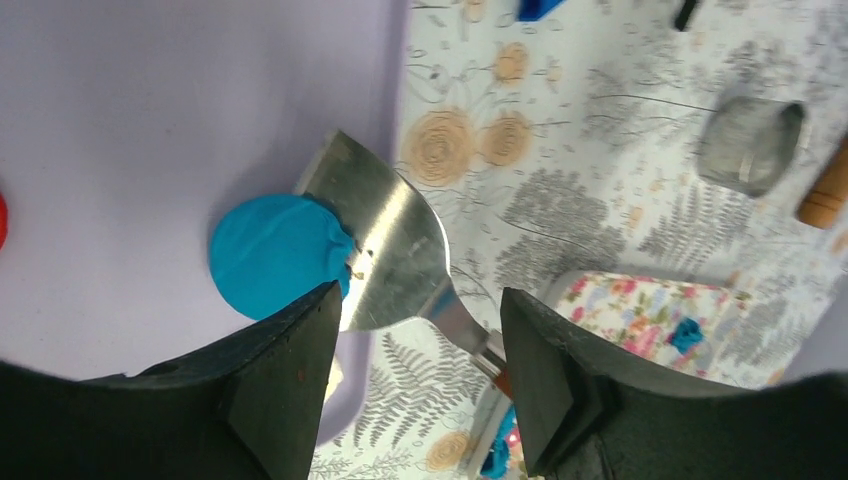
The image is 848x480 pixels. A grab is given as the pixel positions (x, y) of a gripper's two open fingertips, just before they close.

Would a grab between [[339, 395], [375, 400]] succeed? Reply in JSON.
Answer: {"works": true}

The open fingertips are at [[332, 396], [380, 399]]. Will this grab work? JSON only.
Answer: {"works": true}

